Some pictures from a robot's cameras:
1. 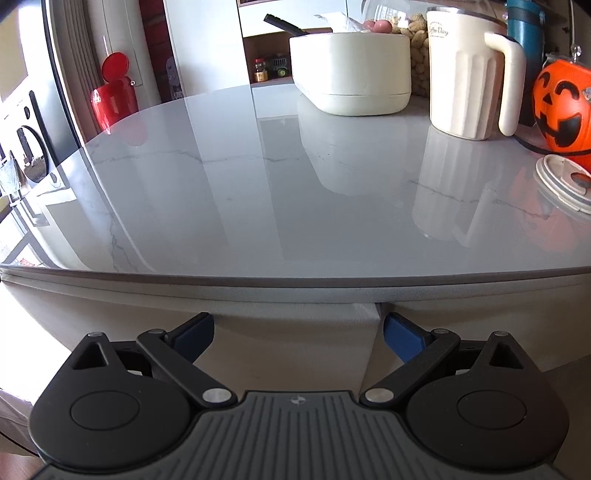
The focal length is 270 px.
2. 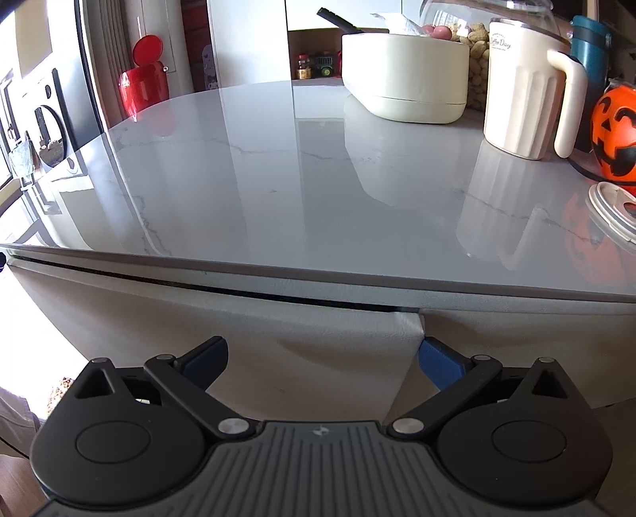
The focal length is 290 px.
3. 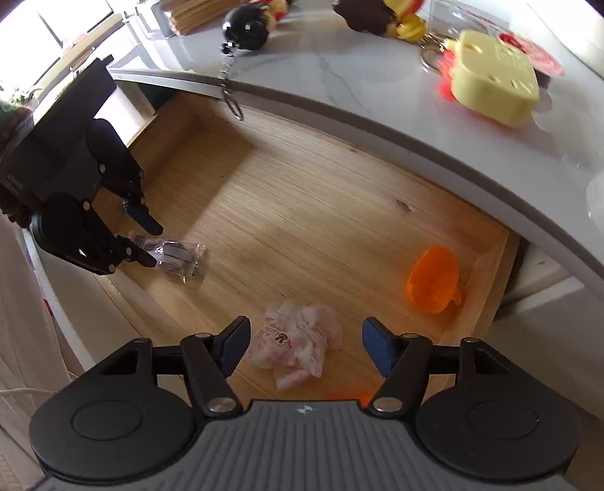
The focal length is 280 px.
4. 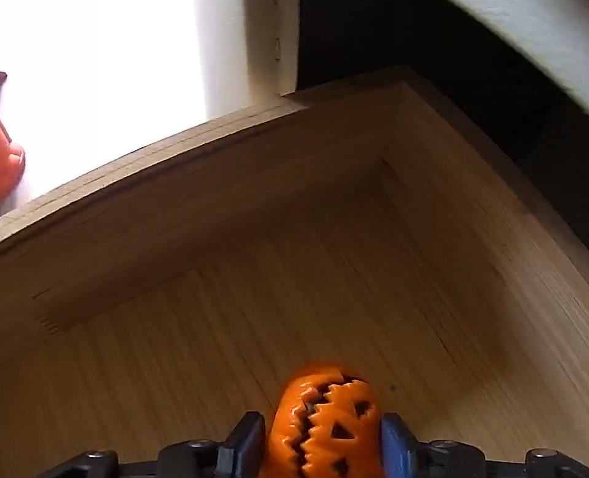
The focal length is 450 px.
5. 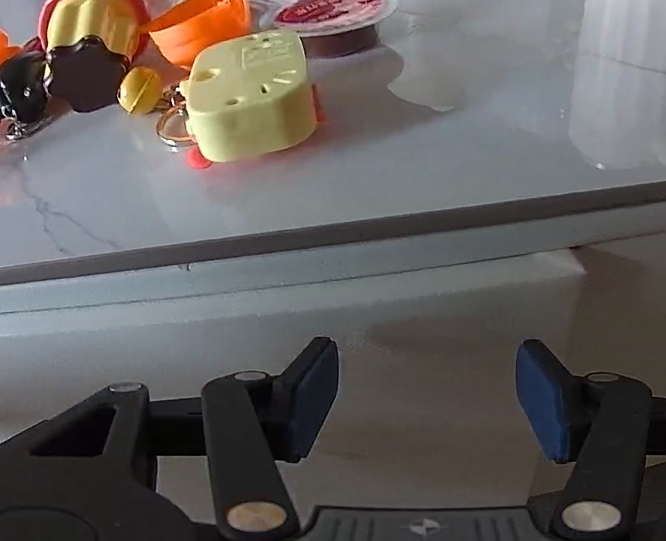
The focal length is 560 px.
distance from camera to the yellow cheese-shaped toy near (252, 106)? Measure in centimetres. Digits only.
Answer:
14.6
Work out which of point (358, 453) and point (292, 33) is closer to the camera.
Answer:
point (292, 33)
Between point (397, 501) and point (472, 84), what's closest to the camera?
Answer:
point (472, 84)
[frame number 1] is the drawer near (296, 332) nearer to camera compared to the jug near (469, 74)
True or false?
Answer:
true
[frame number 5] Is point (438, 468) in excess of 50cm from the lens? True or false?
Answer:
false
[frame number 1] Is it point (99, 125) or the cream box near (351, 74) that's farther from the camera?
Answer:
point (99, 125)
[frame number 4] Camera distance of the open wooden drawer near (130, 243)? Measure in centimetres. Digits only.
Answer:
16.2
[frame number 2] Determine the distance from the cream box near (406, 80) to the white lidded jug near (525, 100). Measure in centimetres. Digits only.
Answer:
11.7
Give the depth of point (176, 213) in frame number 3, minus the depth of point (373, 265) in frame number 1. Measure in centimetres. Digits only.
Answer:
16.4
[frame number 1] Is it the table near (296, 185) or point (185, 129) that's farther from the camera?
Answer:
point (185, 129)
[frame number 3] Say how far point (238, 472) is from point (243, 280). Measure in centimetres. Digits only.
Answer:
21.8
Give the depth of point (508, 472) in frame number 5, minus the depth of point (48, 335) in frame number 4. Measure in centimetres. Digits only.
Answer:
6.4
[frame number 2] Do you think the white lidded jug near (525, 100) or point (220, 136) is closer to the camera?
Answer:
white lidded jug near (525, 100)
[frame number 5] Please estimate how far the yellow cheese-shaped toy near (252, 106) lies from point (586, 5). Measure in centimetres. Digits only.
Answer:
18.0
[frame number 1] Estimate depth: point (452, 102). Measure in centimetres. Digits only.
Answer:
20.4
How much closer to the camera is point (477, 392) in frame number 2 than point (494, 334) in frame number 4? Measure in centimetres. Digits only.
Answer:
10.5
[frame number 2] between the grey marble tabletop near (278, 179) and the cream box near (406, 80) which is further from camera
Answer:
cream box
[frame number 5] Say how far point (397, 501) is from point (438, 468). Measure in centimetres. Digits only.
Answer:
3.5
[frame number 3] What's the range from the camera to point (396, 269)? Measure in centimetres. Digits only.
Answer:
23.1
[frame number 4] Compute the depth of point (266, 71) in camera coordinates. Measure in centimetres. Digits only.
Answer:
16.8
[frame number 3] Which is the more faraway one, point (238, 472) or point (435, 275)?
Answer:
point (435, 275)
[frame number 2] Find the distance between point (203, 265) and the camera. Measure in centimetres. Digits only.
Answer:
14.0
